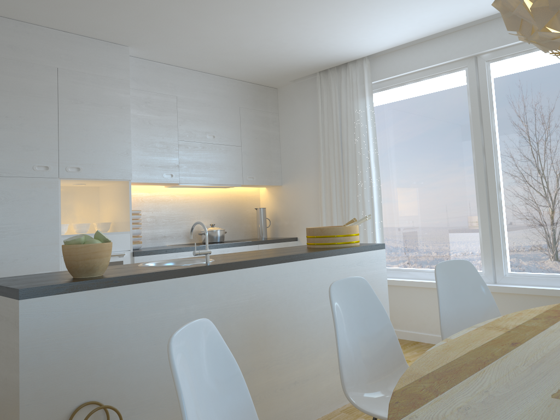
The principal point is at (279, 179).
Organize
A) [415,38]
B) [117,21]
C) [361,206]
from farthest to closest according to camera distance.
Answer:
[361,206] → [415,38] → [117,21]

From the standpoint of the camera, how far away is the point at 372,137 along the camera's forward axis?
4.72m

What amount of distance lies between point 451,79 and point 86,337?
11.9 ft

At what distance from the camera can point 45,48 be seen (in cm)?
366

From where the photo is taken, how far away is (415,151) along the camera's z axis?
4.54 metres

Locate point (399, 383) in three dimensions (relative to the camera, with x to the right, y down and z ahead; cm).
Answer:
(30, 51, 122)

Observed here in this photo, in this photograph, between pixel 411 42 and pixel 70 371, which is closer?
pixel 70 371

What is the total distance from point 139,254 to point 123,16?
6.21 ft

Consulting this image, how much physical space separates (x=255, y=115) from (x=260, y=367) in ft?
11.1

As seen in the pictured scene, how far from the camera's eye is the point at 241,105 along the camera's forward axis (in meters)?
5.30

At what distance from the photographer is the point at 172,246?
181 inches

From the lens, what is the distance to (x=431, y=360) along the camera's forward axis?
1398mm

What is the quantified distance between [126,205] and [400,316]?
105 inches

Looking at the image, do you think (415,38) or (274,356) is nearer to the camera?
(274,356)

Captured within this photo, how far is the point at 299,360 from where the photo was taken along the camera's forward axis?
2.73 metres

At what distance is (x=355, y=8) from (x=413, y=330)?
9.33 ft

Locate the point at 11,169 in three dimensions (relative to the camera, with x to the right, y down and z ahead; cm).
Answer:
(-190, -7, 342)

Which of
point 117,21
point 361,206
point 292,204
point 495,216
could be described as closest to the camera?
point 117,21

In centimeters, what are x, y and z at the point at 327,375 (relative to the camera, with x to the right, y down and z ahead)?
(28, 117, 288)

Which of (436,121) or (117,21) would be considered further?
(436,121)

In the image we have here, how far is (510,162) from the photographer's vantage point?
12.9 ft

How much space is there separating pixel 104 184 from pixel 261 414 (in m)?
2.57

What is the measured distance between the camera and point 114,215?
4242mm
